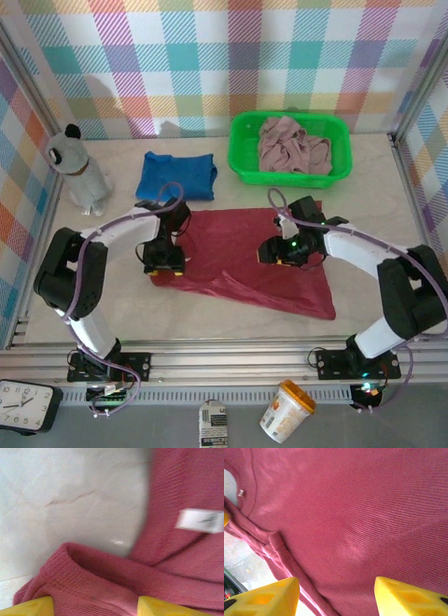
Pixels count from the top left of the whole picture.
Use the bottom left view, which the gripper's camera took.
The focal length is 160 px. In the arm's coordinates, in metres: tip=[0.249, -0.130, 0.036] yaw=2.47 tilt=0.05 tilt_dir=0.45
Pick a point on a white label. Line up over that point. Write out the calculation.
White label: pixel (201, 520)
Going straight down, the gripper lands at: (95, 597)
Error right in the picture ≈ 0.059 m
Error up in the picture ≈ 0.045 m
Picture right, in the arm's axes = (cos(yaw), sin(yaw)) = (cos(2.47), sin(2.47)) = (-0.783, 0.622)
Picture up, in the arm's axes = (-sin(yaw), cos(yaw)) = (-0.622, -0.783)
Move = error right · picture right + error up · picture up = 0.059 · (-0.783, 0.622) + 0.045 · (-0.622, -0.783) = (-0.074, 0.001) m
Goal = tip + move = (0.249, -0.130) + (-0.074, 0.001) = (0.175, -0.129) m
Distance to move = √((-0.074)² + 0.001²) = 0.074 m
Lined up before moving (within 0.02 m)? 0.074 ≥ 0.02, so no
